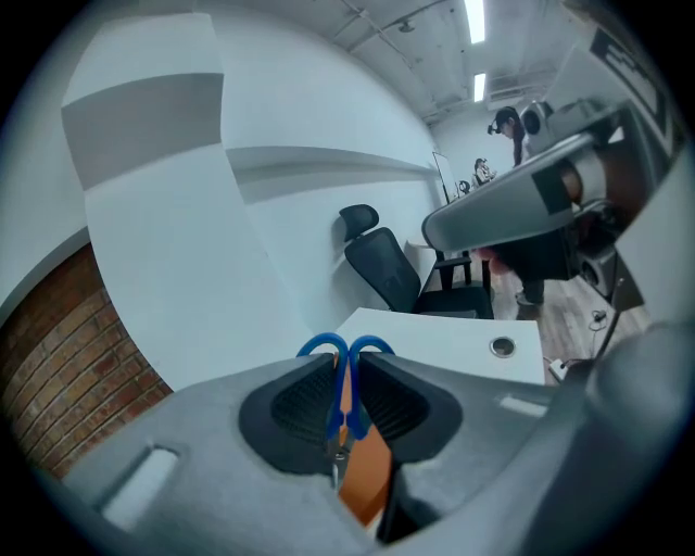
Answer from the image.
the surface at column 211, row 227 range from camera ... 33.2cm.
depth difference (the surface at column 491, row 288 farther than the surface at column 466, row 222) ... 124.1cm.
the surface at column 466, row 222 / the surface at column 260, row 158 distance ... 72.5cm.
the surface at column 260, row 158 z-depth ... 50.4cm.
which nearer the surface at column 301, row 278 or the surface at column 341, row 194 ... The surface at column 301, row 278.
camera range to the surface at column 408, row 396 ... 6.2cm.
